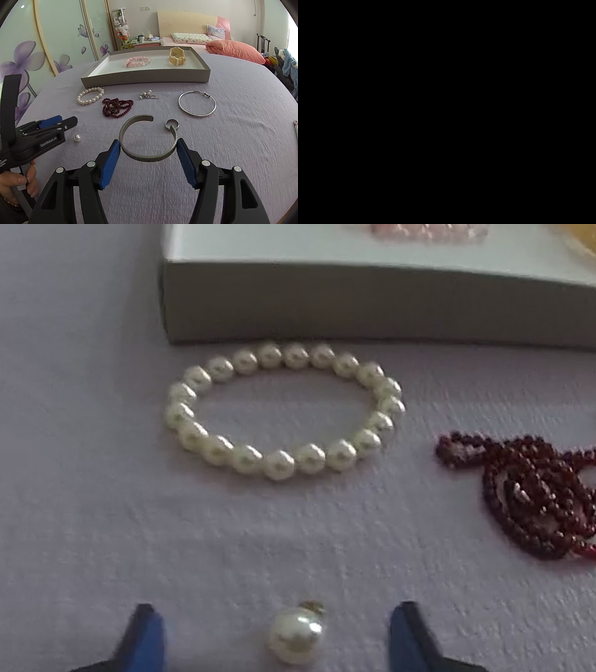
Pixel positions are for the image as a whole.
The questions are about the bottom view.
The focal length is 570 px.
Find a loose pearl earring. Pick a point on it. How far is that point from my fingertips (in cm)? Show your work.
Where the fingertips would meet: at (277, 628), depth ≈ 13.1 cm
Loose pearl earring: at (295, 636), depth ≈ 12.8 cm
Forward = object depth - fingertip depth = 12.8 - 13.1 = -0.3 cm
Right of the fingertips ≈ 0.4 cm
Down from the fingertips ≈ 0.1 cm
Straight-line distance = sqrt(forward^2 + right^2 + down^2) = sqrt((-0.3)^2 + 0.4^2 + 0.1^2) = 0.5 cm
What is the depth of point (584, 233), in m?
0.29
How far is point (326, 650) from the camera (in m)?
0.13
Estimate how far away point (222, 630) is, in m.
0.14
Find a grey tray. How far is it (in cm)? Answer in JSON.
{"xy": [467, 309], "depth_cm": 20.3}
